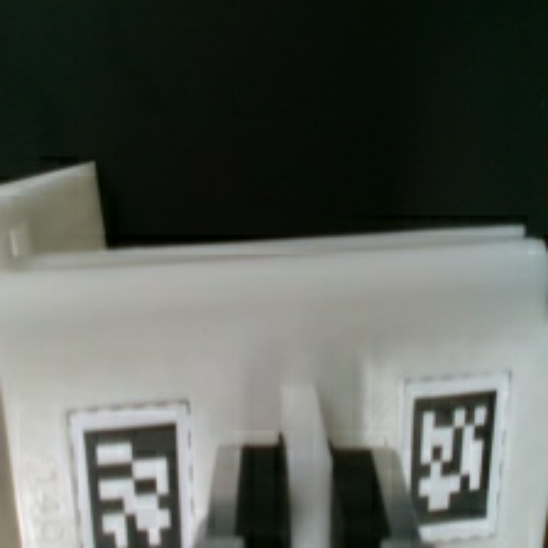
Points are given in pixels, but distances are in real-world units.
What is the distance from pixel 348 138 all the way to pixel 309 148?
0.047ft

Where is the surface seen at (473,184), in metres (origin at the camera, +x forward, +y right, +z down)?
(0.147, 0.074, -0.018)

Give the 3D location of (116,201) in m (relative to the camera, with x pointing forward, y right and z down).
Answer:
(0.136, -0.057, -0.013)

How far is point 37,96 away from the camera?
129 millimetres

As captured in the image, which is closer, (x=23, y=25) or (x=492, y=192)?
(x=23, y=25)

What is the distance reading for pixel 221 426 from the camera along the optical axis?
4.35 inches

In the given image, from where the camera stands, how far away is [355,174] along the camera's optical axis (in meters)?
0.14

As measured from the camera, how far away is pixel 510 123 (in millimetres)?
145

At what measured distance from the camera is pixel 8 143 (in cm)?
13.0

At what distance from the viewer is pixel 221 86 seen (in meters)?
0.13

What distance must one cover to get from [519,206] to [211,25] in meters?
0.12

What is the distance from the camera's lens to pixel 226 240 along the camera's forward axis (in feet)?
0.47

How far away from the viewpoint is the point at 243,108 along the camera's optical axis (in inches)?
5.34

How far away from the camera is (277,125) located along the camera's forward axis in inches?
5.41

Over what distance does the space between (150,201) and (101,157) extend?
0.02m

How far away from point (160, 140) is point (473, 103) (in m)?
0.11

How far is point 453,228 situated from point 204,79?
9.8cm

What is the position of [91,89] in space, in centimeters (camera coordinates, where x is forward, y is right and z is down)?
(13.0, -6.2, -3.4)

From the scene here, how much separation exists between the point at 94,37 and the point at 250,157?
5.6 cm
